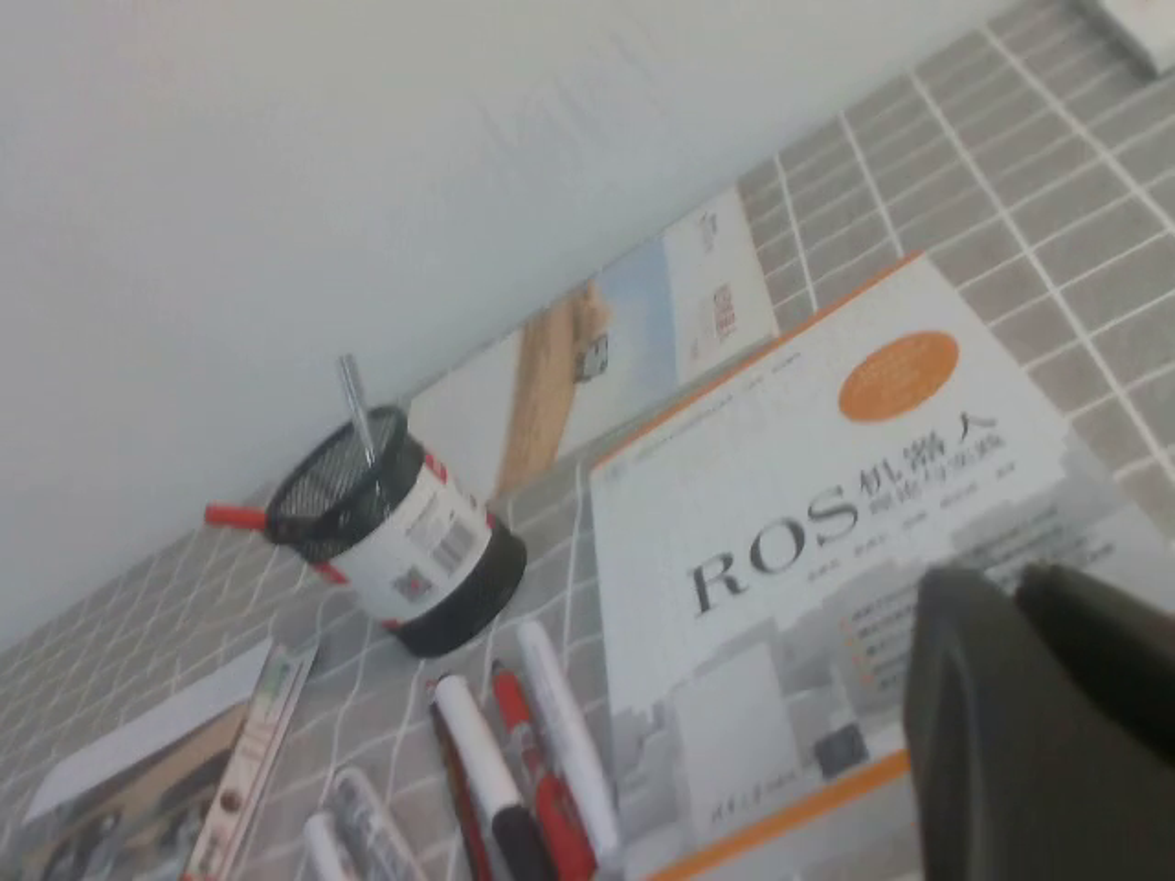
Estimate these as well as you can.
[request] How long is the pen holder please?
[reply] 123 millimetres
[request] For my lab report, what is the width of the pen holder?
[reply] 68 millimetres
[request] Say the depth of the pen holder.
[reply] 514 millimetres
